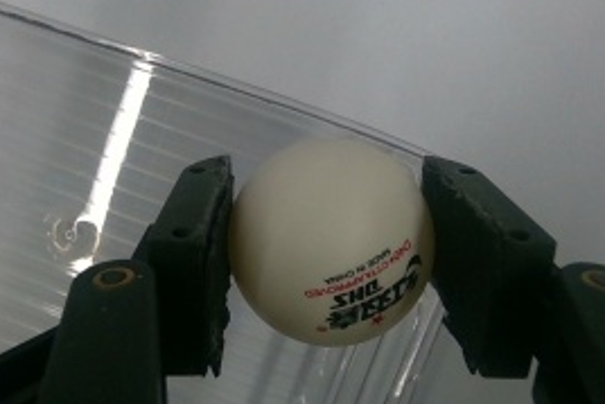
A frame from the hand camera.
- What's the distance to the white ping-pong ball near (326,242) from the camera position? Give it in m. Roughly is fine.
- Maybe 0.08 metres.
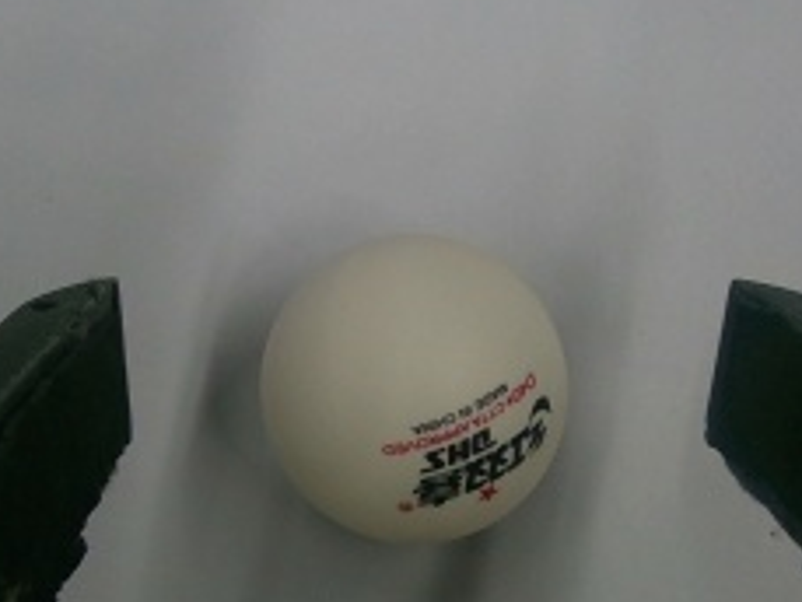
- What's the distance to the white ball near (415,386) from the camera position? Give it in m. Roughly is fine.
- Maybe 0.09 metres.
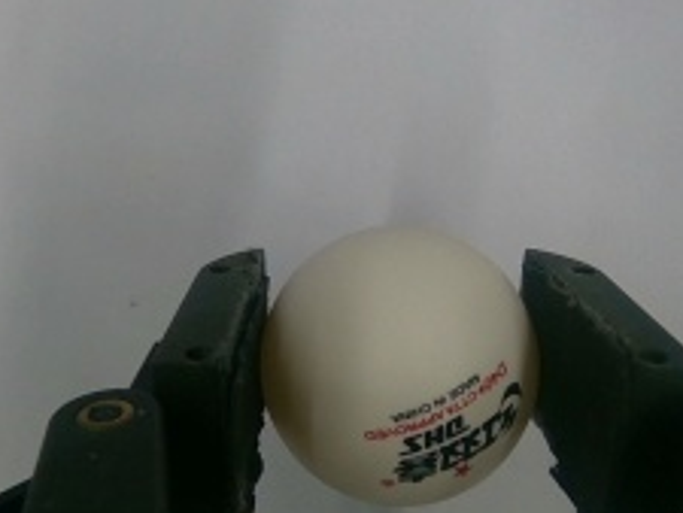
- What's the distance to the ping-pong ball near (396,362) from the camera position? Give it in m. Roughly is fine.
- Maybe 0.07 metres.
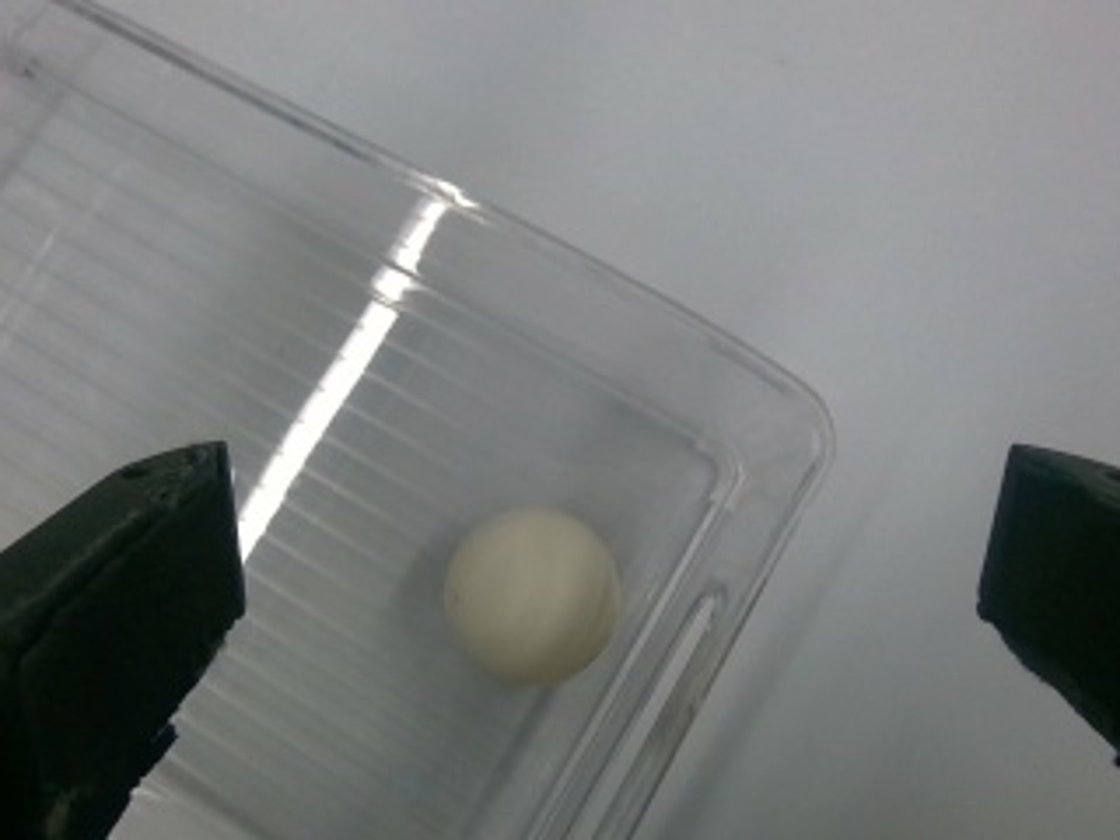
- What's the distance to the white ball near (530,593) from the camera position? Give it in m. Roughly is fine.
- Maybe 0.20 metres.
